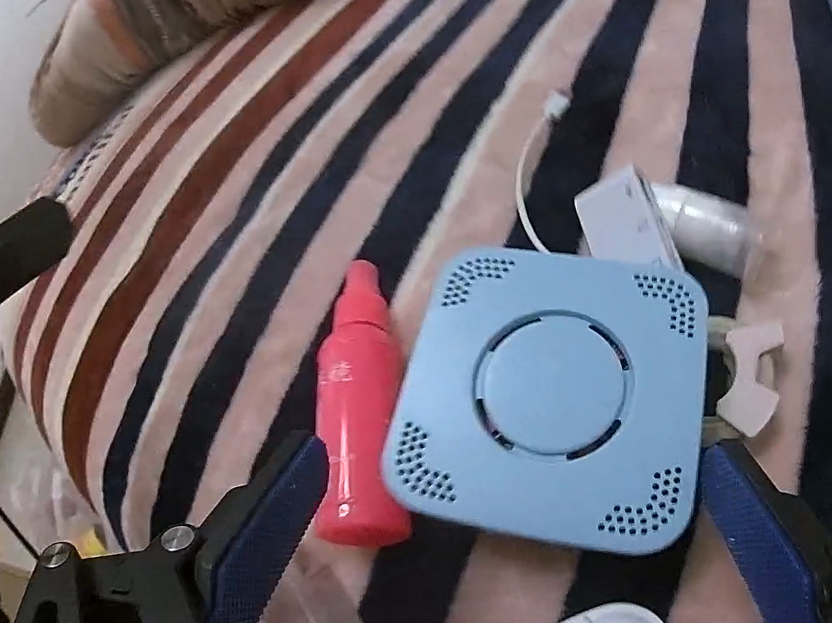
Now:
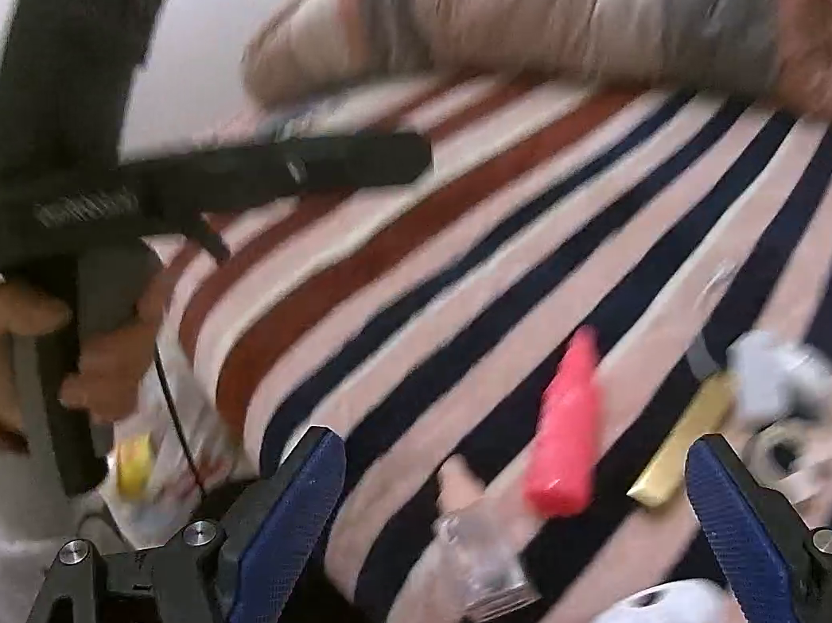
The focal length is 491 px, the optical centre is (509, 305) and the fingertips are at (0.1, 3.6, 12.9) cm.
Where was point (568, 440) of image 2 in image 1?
[354, 432]
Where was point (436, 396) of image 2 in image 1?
[222, 412]
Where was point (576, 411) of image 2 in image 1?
[354, 382]
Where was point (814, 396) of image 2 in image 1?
[721, 236]
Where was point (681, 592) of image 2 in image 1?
out of view
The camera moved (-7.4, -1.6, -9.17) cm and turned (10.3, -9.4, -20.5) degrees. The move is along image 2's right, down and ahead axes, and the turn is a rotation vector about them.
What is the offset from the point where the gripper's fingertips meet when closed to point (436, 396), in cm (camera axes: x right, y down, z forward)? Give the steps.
In image 1: (222, 412)
Lens distortion: too large to triangulate
Estimated depth ≈ 30.7 cm
Right of the camera ≈ -4.7 cm
Down from the camera ≈ 5.9 cm
Offset = (right, down, depth) - fingertips = (-4.7, 5.9, 30.7) - (0.1, 3.6, 12.9) = (-4.8, 2.3, 17.8) cm
Would the fingertips close on that exact spot? no
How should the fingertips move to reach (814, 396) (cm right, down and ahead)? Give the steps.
In image 1: (721, 236)
Lens distortion: too large to triangulate
Estimated depth ≈ 23.7 cm
Right of the camera ≈ 17.3 cm
Down from the camera ≈ 5.2 cm
Offset = (right, down, depth) - fingertips = (17.3, 5.2, 23.7) - (0.1, 3.6, 12.9) = (17.2, 1.6, 10.8) cm
Would the fingertips close on that exact spot? no
